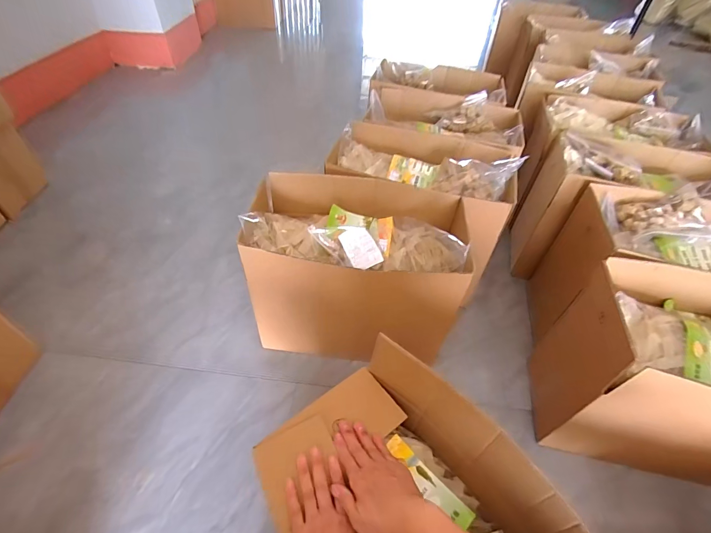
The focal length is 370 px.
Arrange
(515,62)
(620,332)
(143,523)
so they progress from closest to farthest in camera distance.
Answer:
(620,332) → (143,523) → (515,62)

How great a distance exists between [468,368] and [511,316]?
19.3 cm

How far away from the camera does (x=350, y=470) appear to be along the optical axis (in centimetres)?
47.5

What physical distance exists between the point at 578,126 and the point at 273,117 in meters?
1.565

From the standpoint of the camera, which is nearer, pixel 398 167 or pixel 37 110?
pixel 398 167

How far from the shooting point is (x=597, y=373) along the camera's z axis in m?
0.599

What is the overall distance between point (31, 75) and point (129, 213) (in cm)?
84.9

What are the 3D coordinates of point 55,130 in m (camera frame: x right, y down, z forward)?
(-1.182, -0.536, 1.451)

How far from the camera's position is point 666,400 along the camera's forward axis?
56.6 centimetres

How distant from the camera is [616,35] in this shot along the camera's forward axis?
5.130ft

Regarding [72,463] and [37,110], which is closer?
[72,463]

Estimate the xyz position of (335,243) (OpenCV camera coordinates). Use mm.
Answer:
(-36, -42, 669)

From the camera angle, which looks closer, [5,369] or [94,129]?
[5,369]

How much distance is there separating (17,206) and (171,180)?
437mm

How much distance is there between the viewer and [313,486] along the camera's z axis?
47.2 centimetres

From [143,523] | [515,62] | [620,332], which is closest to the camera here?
[620,332]

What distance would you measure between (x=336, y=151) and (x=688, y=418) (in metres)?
0.809

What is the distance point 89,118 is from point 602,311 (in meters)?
1.945

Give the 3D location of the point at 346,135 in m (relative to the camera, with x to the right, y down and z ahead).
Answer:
(-0.023, -0.318, 0.895)

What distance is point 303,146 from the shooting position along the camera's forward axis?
1760mm

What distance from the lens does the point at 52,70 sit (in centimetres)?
149.0

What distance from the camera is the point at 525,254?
103.8cm

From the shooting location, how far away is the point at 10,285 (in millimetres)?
921
